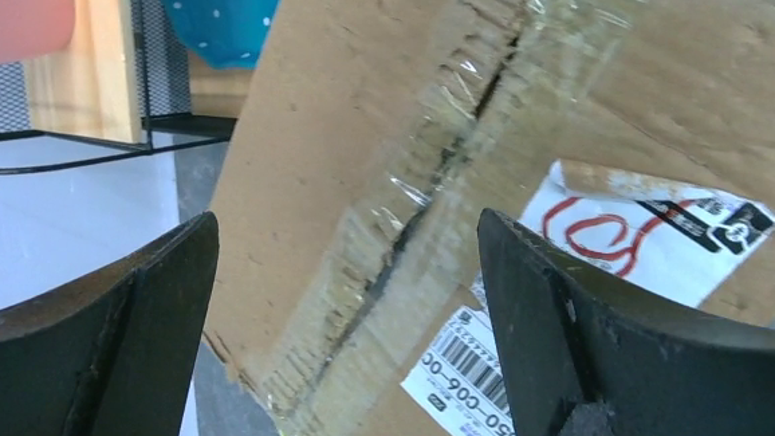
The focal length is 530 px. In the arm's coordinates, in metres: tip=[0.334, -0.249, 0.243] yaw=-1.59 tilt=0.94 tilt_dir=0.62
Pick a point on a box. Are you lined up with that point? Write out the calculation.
Box: pixel (502, 15)
Spot straight below the gripper: (427, 194)
Error right in the picture ≈ 0.025 m
Error up in the picture ≈ 0.058 m
Picture right, in the arm's axes = (cos(yaw), sin(yaw)) = (cos(-1.59), sin(-1.59)) = (-0.019, -1.000)
Picture up, in the arm's axes = (-sin(yaw), cos(yaw)) = (1.000, -0.019)
Move = error right × picture right + error up × picture up = 0.025 × (-0.019, -1.000) + 0.058 × (1.000, -0.019) = (0.058, -0.026) m
Target = tip + move = (0.334, -0.249) + (0.058, -0.026) = (0.392, -0.275) m
Length of the move = √(0.058² + (-0.026)²) = 0.064 m
Lined up (within 0.02 m)? 0.064 ≥ 0.02, so no
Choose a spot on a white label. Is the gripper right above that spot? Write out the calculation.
White label: pixel (457, 384)
Spot straight below the gripper: (427, 194)
Error right in the picture ≈ 0.013 m
Error up in the picture ≈ -0.068 m
Picture right, in the arm's axes = (cos(yaw), sin(yaw)) = (cos(-1.59), sin(-1.59)) = (-0.019, -1.000)
Picture up, in the arm's axes = (-sin(yaw), cos(yaw)) = (1.000, -0.019)
Move = error right × picture right + error up × picture up = 0.013 × (-0.019, -1.000) + (-0.068) × (1.000, -0.019) = (-0.068, -0.012) m
Target = tip + move = (0.334, -0.249) + (-0.068, -0.012) = (0.266, -0.261) m
Length of the move = √((-0.068)² + (-0.012)²) = 0.069 m
Lined up (within 0.02 m)? 0.069 ≥ 0.02, so no
